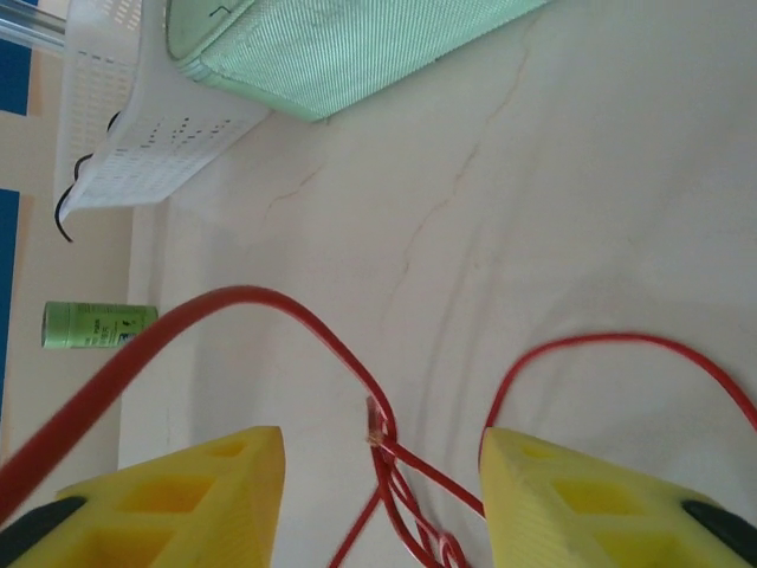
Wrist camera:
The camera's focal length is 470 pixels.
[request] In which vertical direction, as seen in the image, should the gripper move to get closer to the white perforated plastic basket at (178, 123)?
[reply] up
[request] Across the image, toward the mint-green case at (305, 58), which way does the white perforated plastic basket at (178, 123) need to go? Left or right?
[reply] right
